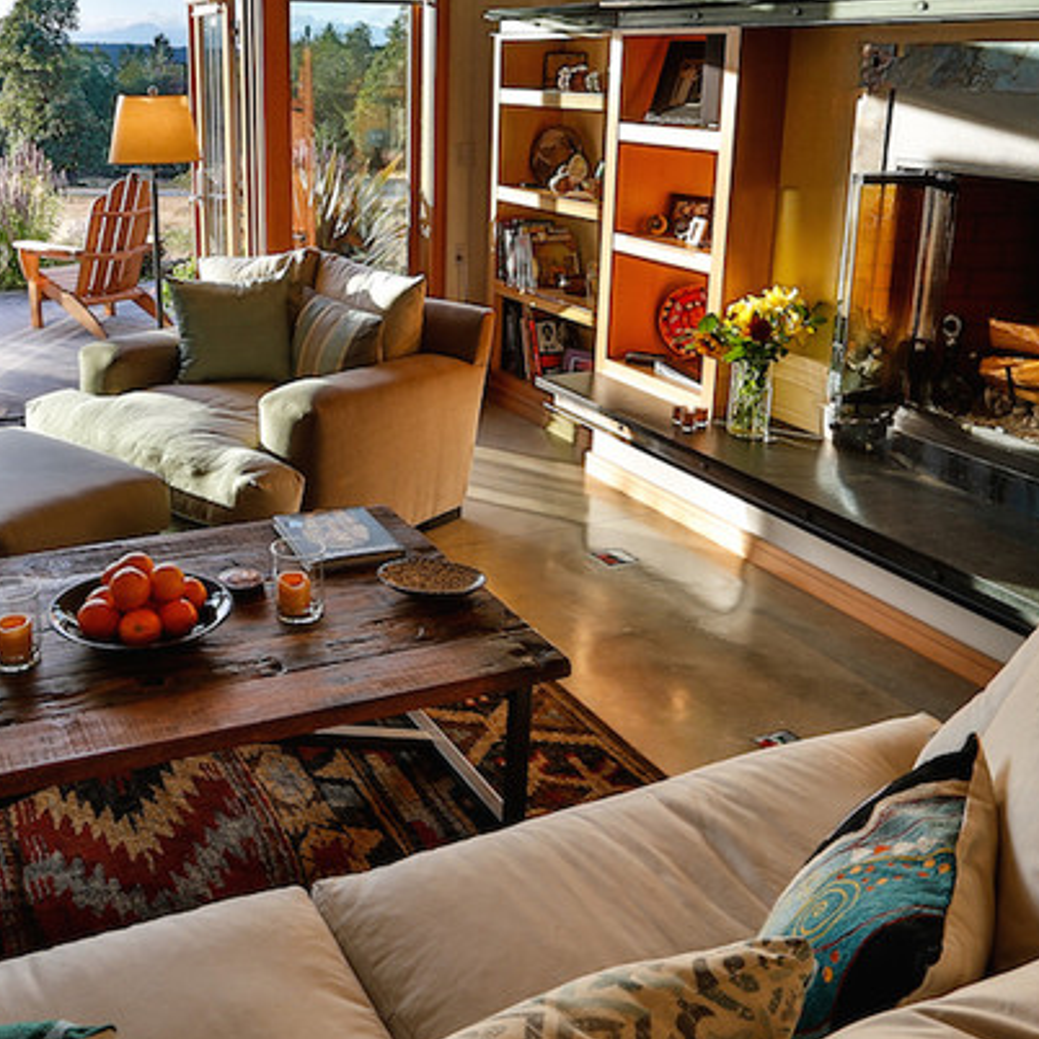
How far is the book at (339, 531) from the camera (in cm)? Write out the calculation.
Edge pixels: (272, 521), (406, 549)
True span ≈ 32.5 cm
Apparent span = √((406 - 272)² + (549 - 521)²) = 137 px
Focal length ≈ 1220 px
Distance = focal length · true span / apparent span = 1220 · 32.5 / 137 = 289.4 cm
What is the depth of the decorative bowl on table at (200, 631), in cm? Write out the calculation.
Edge pixels: (48, 620), (231, 610)
True span ≈ 36.6 cm
Apparent span = √((231 - 48)² + (620 - 610)²) = 183 px
Distance = focal length · true span / apparent span = 1220 · 36.6 / 183 = 244.0 cm
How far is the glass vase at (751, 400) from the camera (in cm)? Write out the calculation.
Edge pixels: (752, 361), (744, 439)
True span ≈ 25.8 cm
Apparent span = √((752 - 744)² + (439 - 361)²) = 78 px
Distance = focal length · true span / apparent span = 1220 · 25.8 / 78 = 403.5 cm
